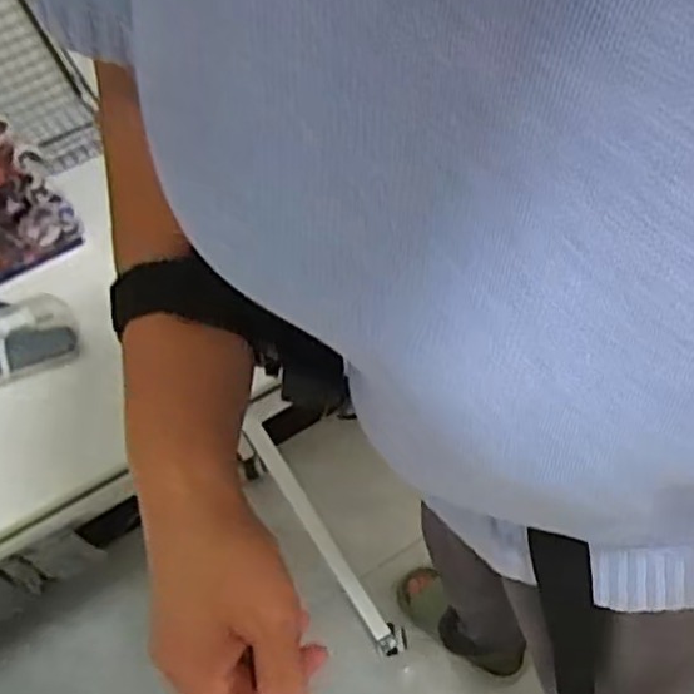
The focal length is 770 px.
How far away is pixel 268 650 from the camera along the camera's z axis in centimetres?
33.8

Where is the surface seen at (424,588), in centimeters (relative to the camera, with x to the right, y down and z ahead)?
(14.1, 43.8, 131.3)

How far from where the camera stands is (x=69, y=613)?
4.743ft

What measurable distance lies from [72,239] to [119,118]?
1.566 feet

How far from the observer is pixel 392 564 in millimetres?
1327

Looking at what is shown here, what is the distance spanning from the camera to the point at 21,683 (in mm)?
1397

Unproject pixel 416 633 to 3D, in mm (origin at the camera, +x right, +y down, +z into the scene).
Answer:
(123, 505, 1269)

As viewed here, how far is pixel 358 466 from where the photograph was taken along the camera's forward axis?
4.529ft

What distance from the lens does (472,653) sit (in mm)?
1032

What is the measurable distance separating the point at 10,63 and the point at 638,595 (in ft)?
2.721

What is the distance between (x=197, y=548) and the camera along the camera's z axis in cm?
33.3

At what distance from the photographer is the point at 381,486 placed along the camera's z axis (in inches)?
55.04

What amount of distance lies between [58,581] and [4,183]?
87.0cm

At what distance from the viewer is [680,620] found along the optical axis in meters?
0.394

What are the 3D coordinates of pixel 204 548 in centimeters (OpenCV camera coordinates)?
(-5.7, 8.9, 33.4)
